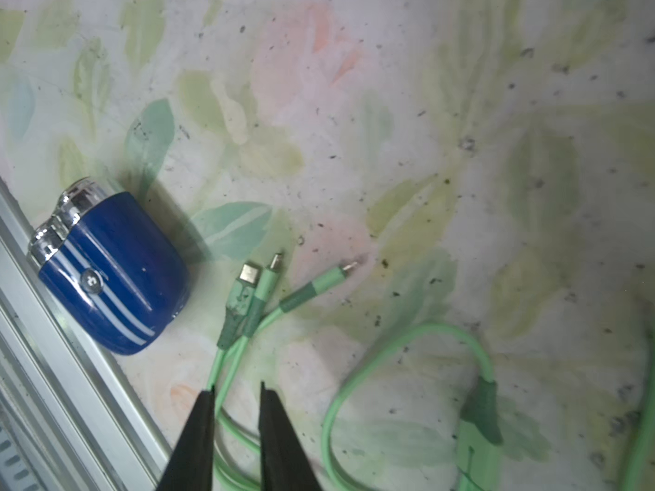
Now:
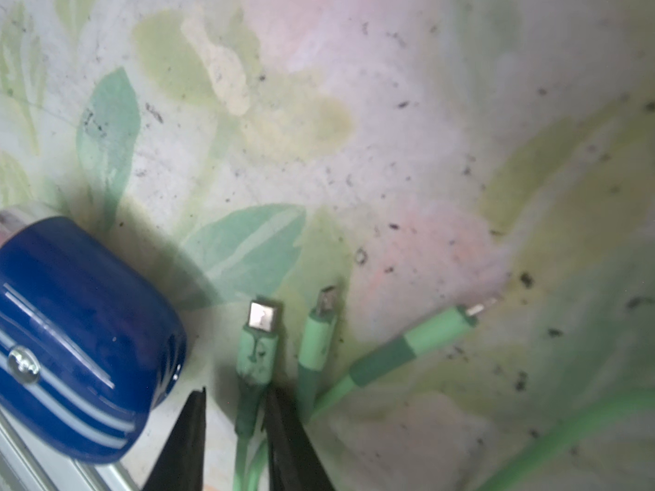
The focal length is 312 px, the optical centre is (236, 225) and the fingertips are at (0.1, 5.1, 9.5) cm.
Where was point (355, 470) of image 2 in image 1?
[283, 372]
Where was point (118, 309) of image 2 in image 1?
[153, 256]
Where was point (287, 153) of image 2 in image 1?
[266, 172]
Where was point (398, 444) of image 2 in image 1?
[310, 357]
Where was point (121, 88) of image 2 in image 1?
[164, 111]
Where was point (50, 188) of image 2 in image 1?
[99, 167]
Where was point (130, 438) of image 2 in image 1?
[148, 340]
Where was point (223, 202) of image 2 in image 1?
[221, 196]
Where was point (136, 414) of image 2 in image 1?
[157, 325]
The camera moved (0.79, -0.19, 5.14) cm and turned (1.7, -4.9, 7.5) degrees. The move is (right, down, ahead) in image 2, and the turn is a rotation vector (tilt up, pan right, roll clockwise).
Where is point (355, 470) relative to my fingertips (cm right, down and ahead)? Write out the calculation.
Same point in image 1: (283, 372)
Lens distortion: small
Corrected for the turn = (283, 372) rotated by (-1.7, 4.9, -7.5) degrees = (332, 377)
Shift in y = 377 - 470 = -93 px
Pixels from centre = 377 - 225 = 152 px
Depth = (focal length * move down - pixels from centre * move ahead) / shift = (312 * (-0.19) - 152 * 5.14) / (-93) = (-59.28 - 781.28) / (-93) = -840.56 / (-93) = 9.0 cm
Right of the camera ≈ 3.5 cm
Down from the camera ≈ 6.6 cm
Offset = (right, down, depth) - fingertips = (3.5, 6.6, 9.0) - (0.1, 5.1, 9.5) = (3.4, 1.5, -0.5) cm
Would the fingertips close on that exact spot? maybe
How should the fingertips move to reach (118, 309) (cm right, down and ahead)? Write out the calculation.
Same point in image 1: (153, 256)
Lens distortion: small
Corrected for the turn = (153, 256) rotated by (-1.7, 4.9, -7.5) degrees = (186, 273)
Shift in x = 186 - 118 = 68 px
Pixels from centre = 186 - 236 = -50 px
Depth = (focal length * move right - pixels from centre * move ahead) / shift = (312 * 0.79 - (-50) * 5.14) / 68 = (246.48 - (-257)) / 68 = 503.48 / 68 = 7.4 cm
Right of the camera ≈ -2.8 cm
Down from the camera ≈ 1.8 cm
Offset = (right, down, depth) - fingertips = (-2.8, 1.8, 7.4) - (0.1, 5.1, 9.5) = (-2.9, -3.3, -2.1) cm
Would the fingertips close on that exact spot? no
